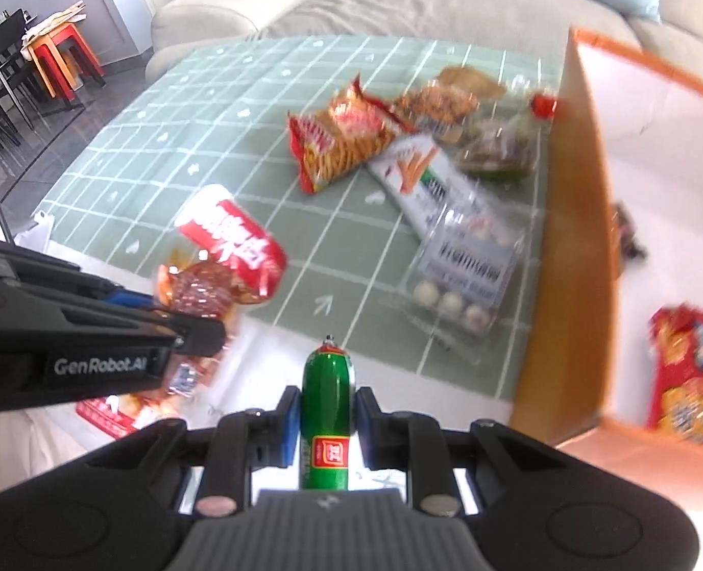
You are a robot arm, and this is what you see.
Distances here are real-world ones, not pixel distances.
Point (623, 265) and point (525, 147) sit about 114 mm from each other.
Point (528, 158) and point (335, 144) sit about 147 mm from each other.
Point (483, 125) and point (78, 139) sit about 2020 mm from each other.
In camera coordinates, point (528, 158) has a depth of 255 mm.
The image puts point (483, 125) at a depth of 276 mm.
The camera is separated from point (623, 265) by 226 mm.
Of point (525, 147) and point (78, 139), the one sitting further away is point (78, 139).
